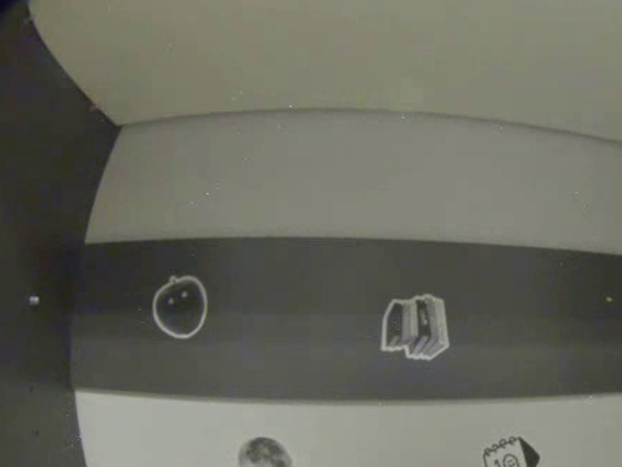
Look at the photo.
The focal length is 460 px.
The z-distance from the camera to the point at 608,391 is 24 cm.
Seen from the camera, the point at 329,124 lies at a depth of 34 cm.
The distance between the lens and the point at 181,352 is 31 cm.
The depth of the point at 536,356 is 26 cm.
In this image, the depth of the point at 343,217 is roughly 31 cm.
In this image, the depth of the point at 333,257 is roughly 31 cm.
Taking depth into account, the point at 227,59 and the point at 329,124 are 10 cm apart.
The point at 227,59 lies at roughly 29 cm from the camera.
